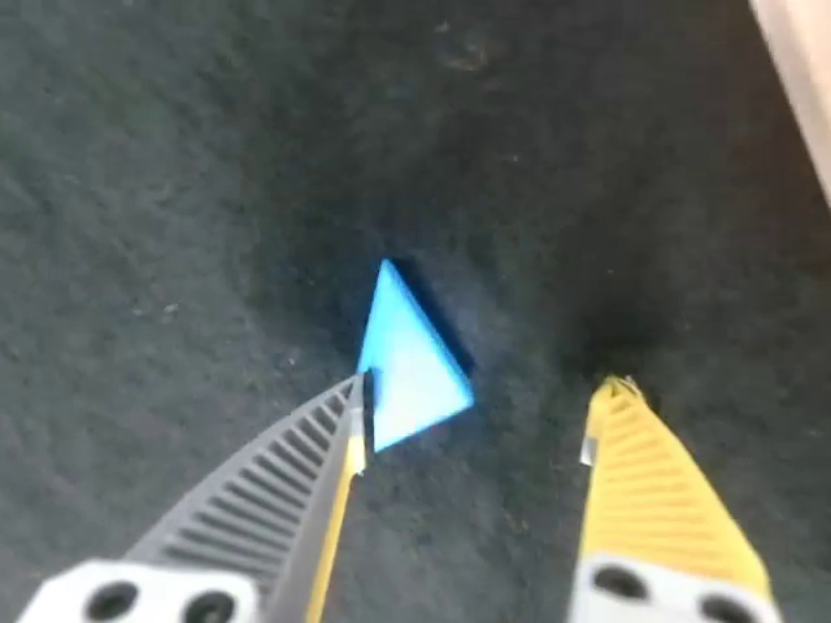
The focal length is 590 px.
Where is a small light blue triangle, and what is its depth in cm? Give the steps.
Pixel: (409, 357)
Endpoints: (359, 360), (446, 342)
Apparent size = sqrt((446 - 359)^2 + (360 - 342)^2) = 89 px
Physical size: about 1.9 cm
Distance = focal length * physical size / apparent size = 590 * 1.9 / 89 = 12.6 cm
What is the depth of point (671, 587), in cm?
7.2
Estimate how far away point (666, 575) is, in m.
0.074
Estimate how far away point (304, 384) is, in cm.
12.7
